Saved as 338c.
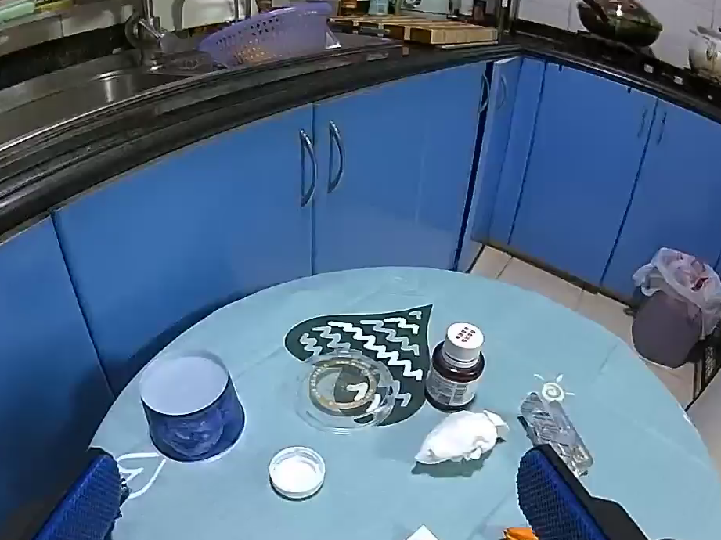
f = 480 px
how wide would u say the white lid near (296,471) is 0.042m
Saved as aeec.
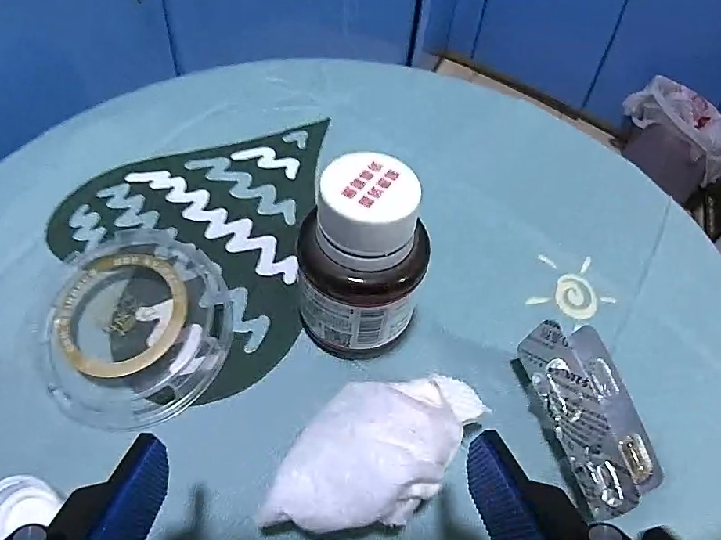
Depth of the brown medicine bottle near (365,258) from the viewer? 0.140m
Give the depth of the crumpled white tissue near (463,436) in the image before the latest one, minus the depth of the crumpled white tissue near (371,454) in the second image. 0.204m
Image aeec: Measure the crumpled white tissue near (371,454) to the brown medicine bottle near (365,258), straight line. 0.056m
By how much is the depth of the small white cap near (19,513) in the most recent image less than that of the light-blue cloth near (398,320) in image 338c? 0.346m
